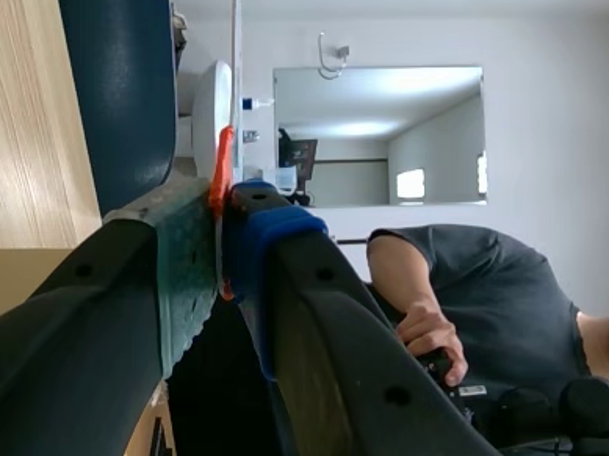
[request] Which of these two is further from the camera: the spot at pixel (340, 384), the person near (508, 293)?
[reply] The person near (508, 293).
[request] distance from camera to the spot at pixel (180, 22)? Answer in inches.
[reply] 93.1 in.
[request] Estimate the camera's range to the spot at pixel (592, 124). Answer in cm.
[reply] 269.3 cm.
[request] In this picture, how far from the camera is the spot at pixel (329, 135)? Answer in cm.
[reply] 307.5 cm.
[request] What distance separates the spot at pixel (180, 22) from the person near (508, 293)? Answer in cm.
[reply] 178.1 cm.
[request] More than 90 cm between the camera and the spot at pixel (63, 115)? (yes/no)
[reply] No.
